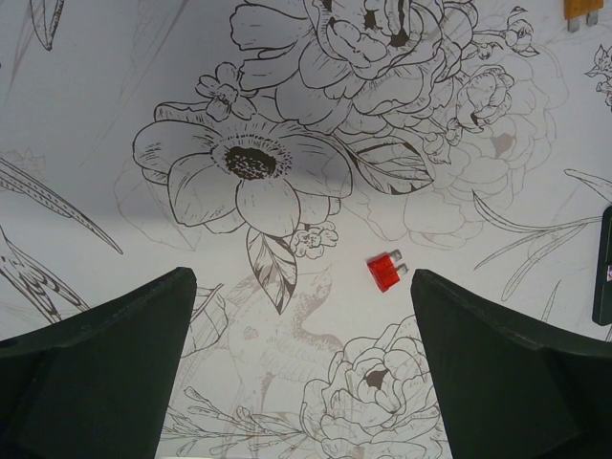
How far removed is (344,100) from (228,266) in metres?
0.098

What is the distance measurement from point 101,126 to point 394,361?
20.3 centimetres

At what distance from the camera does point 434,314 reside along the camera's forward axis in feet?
0.406

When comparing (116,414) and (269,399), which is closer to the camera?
(116,414)

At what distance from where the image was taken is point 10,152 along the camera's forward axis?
6.04 inches

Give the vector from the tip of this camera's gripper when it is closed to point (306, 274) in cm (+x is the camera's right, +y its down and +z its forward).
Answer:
(0.6, 0.5, 4.9)

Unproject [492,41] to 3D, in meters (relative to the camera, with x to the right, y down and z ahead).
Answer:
(0.087, -0.089, 0.174)

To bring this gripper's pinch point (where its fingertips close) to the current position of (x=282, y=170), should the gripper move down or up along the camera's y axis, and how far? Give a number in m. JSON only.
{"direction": "up", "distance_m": 0.046}

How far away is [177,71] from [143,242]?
0.258ft

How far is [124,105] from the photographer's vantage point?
15.5 centimetres

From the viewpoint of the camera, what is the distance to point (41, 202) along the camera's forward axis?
16.2 cm

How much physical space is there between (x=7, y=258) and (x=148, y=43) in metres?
0.115

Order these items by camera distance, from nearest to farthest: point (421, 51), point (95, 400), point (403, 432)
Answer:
1. point (95, 400)
2. point (421, 51)
3. point (403, 432)

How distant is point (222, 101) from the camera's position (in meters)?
0.162

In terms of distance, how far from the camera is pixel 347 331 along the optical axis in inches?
8.55

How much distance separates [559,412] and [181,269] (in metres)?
0.125

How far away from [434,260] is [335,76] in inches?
4.46

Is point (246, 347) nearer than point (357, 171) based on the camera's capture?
No

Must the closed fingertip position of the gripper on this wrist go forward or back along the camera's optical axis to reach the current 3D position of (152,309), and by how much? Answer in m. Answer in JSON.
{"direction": "back", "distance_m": 0.037}

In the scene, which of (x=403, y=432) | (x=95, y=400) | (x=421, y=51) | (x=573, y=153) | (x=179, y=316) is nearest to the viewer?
(x=95, y=400)

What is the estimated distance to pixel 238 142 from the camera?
16.9 cm

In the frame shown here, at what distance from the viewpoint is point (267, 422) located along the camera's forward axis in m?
0.231

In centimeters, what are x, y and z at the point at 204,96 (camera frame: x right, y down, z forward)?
(-4.4, -5.8, 15.9)

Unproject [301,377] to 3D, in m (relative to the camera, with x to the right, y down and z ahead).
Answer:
(-0.003, 0.087, 0.223)

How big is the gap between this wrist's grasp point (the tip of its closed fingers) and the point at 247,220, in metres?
0.046

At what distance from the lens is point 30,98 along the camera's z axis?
0.148m

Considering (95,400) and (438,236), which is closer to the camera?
(95,400)
